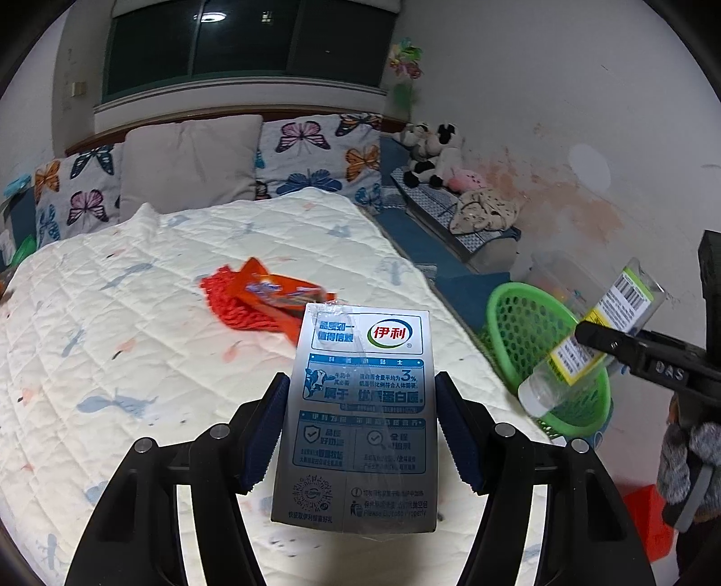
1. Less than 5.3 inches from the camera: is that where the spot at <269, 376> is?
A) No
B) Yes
A
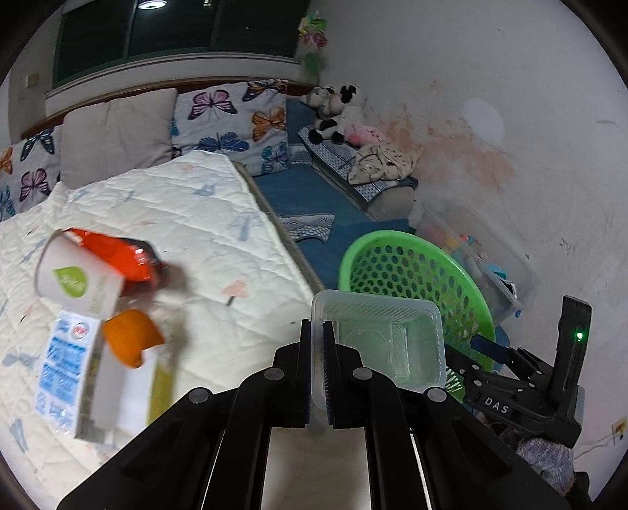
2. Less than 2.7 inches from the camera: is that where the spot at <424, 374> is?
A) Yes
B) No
B
